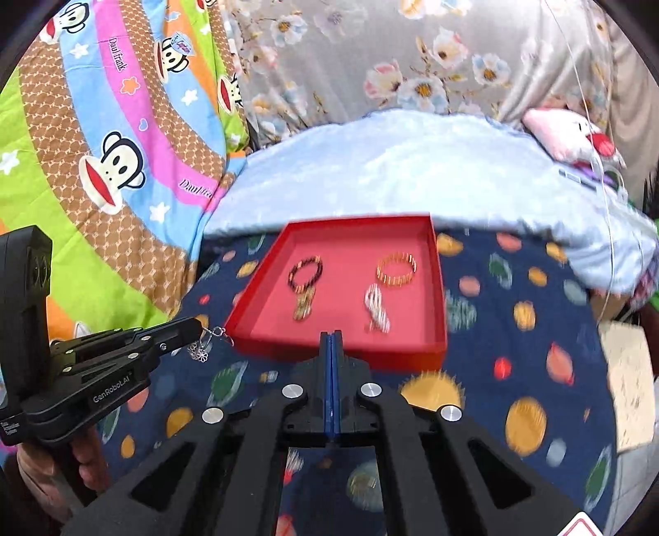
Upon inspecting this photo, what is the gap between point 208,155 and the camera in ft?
2.227

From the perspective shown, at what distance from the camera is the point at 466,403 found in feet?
0.657

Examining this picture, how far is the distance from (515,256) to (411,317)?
211 millimetres

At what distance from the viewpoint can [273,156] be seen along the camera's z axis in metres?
0.889

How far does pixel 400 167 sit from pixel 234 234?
423mm

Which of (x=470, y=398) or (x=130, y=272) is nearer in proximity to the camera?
(x=470, y=398)

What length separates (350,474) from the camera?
7.02 inches

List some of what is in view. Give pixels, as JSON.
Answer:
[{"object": "earring", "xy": [199, 354]}]

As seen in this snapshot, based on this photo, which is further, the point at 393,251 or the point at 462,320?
the point at 393,251

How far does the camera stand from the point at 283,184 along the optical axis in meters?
0.614

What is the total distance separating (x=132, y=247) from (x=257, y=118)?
36.11 inches

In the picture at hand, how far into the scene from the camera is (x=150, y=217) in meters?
0.498

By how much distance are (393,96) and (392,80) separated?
0.258 ft

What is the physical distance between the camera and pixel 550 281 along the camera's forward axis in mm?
273

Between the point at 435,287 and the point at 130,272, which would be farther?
the point at 130,272

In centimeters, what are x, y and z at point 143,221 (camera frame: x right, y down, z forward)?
(-44.6, -13.5, 47.8)

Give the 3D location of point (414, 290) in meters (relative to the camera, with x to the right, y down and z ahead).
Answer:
(0.111, 0.017, 0.325)

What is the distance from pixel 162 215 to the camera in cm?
52.1
